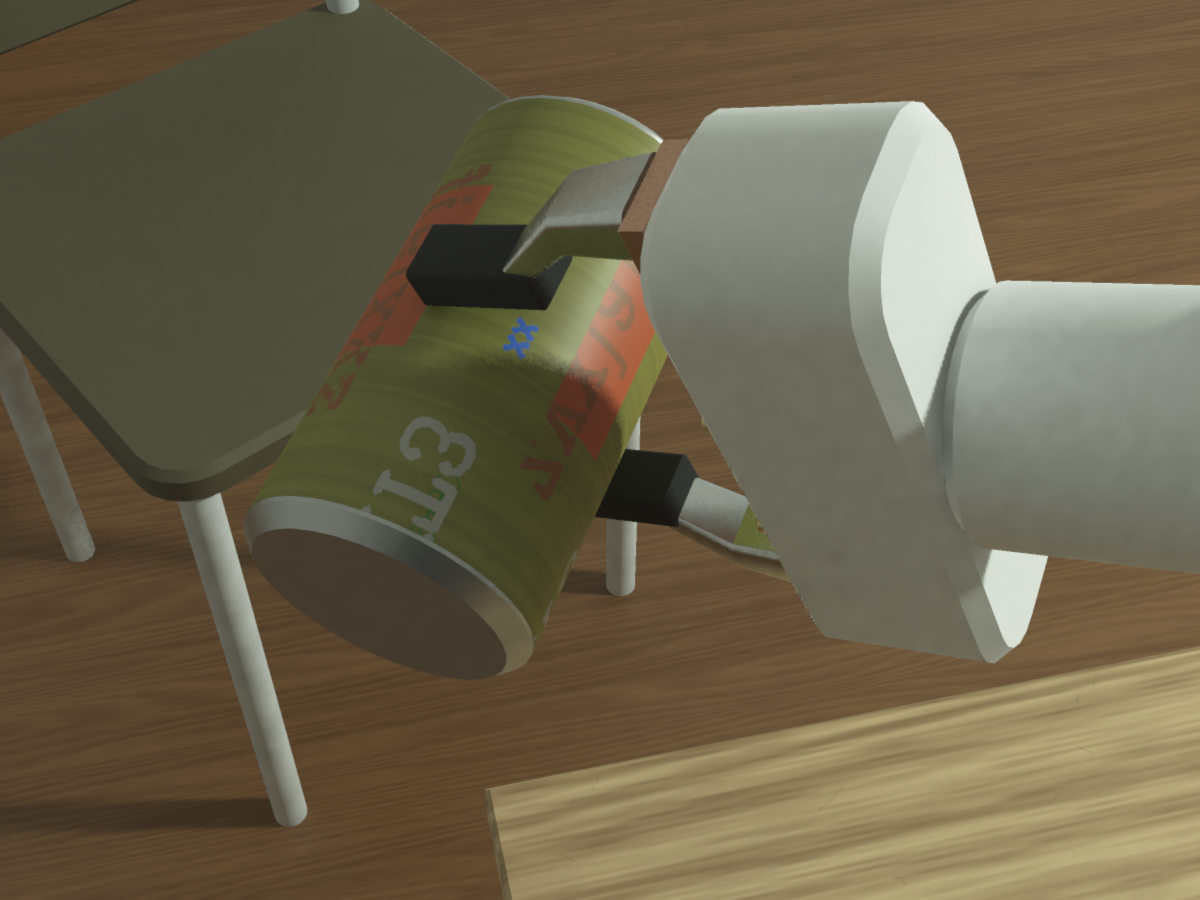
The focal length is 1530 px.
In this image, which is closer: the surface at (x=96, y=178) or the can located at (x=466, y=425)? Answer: The can located at (x=466, y=425)
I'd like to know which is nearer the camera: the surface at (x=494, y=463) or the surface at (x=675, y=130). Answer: The surface at (x=494, y=463)
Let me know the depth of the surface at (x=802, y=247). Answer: About 0.243 m
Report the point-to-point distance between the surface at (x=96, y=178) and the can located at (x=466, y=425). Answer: About 0.975 m
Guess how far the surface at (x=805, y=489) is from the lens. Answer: About 0.286 m
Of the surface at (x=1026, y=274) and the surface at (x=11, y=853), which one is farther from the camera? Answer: The surface at (x=1026, y=274)
